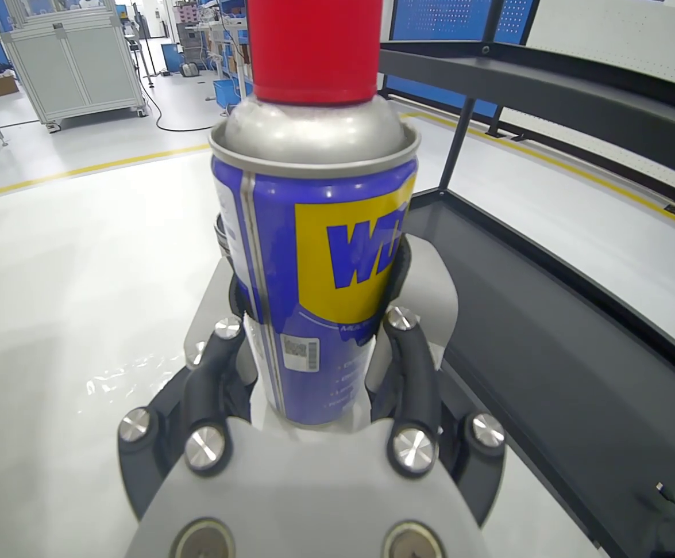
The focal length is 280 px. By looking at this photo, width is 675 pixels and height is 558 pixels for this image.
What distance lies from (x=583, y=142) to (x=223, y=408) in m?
2.74

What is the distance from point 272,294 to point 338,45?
6.7cm

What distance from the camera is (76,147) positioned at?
1.95 m

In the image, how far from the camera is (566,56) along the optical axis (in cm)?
41.3

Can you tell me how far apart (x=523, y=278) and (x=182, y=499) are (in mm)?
647

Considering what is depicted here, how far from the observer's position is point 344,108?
64mm

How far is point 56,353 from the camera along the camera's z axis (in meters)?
0.18

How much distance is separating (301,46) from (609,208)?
88.14 inches

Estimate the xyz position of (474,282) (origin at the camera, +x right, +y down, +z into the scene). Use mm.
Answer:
(262, 5, 545)

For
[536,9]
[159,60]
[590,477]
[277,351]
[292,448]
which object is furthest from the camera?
[159,60]

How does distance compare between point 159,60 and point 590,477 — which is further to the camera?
point 159,60

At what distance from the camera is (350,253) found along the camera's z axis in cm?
7.7

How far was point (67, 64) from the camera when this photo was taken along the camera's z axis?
6.413ft

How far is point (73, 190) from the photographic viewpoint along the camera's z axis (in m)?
0.31

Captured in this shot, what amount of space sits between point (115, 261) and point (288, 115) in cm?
26.9

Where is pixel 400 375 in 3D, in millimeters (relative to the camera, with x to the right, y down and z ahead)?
(16, 25, 75)

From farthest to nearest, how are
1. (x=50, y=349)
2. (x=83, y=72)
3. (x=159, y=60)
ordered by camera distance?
1. (x=159, y=60)
2. (x=83, y=72)
3. (x=50, y=349)

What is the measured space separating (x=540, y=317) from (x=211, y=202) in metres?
0.56

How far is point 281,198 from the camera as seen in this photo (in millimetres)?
64

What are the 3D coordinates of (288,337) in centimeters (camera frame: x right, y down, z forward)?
(-1.8, 2.1, 9.8)

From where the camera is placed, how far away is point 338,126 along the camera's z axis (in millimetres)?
63

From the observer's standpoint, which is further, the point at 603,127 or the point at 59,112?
the point at 59,112

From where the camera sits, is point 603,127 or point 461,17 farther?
point 461,17
